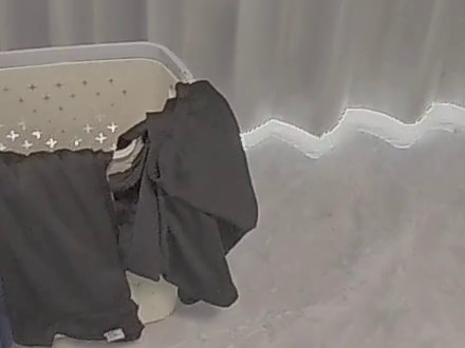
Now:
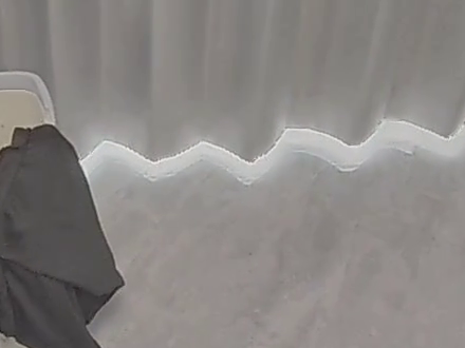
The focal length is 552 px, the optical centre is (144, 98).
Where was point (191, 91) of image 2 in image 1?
[267, 72]
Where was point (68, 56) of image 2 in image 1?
[160, 36]
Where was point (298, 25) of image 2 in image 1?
[365, 12]
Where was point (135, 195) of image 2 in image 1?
hidden
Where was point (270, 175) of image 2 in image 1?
[335, 150]
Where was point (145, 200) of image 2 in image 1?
hidden
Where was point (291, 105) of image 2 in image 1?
[353, 87]
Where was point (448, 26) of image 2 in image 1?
out of view
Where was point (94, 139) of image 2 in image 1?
hidden
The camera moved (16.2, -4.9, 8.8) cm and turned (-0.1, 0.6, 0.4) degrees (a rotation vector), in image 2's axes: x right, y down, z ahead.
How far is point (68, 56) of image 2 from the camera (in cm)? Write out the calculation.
In image 1: (160, 36)
Lens distortion: small
Without the rotation = (160, 36) rotated by (0.1, -0.6, -0.4) degrees = (154, 35)
Parallax in x = 154 - 68 = 86 px
Pixels from centre = 154 - 144 = 10 px
Depth = (focal length · move right - pixels from centre · move ahead) / parallax = (552 · 16.2 - 10 · 8.8) / 86 = (8942.4 - 88) / 86 = 8854.4 / 86 = 103.0 cm
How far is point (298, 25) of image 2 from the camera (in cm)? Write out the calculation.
In image 1: (365, 12)
Lens distortion: too large to triangulate
Estimated depth ≈ 105.3 cm
